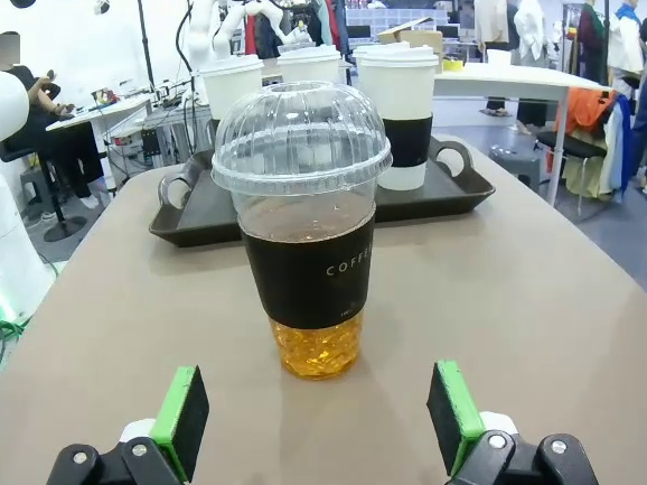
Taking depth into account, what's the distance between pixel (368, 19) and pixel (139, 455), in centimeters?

The distance is about 664.2 cm.

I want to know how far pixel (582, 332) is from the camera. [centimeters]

Looks like 26.4 cm.

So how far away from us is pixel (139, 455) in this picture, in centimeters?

Close to 8.5 cm.

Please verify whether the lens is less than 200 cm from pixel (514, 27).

nope

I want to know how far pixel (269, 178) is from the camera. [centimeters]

Roughly 16.9 cm from the viewpoint.

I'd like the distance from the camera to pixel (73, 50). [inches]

Roughly 76.3 in from the viewpoint.

